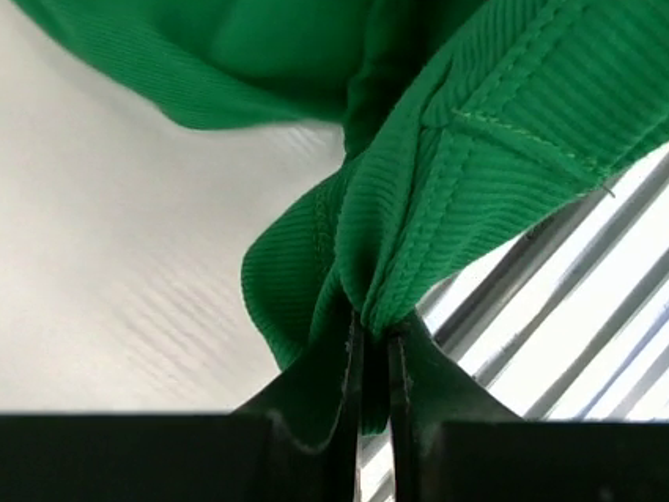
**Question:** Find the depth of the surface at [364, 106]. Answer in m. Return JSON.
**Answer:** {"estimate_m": 0.228}

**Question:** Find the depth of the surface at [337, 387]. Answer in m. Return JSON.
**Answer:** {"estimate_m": 0.090}

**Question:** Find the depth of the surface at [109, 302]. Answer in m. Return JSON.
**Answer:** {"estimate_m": 0.241}

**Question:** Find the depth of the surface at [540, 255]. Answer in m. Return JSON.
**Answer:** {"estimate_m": 0.254}

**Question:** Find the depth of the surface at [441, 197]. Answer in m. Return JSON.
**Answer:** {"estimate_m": 0.112}

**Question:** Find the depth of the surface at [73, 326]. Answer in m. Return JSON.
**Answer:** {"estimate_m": 0.242}

